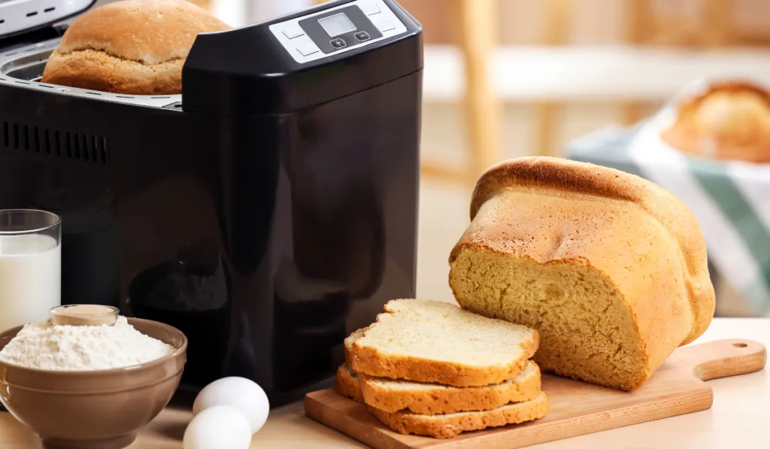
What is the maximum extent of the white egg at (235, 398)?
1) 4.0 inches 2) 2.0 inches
2) 2.0 inches
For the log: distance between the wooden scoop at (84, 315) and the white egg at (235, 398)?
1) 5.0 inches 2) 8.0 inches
1) 5.0 inches
